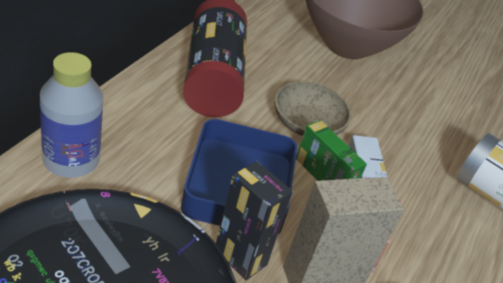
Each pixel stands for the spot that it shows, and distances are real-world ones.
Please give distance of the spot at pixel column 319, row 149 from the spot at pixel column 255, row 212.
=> 0.157 metres
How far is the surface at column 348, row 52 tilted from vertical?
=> 39 deg
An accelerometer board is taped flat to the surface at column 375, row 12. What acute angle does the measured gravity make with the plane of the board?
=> 36 deg
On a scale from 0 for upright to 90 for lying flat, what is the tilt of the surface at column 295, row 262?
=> 0 deg
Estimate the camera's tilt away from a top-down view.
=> 48 deg
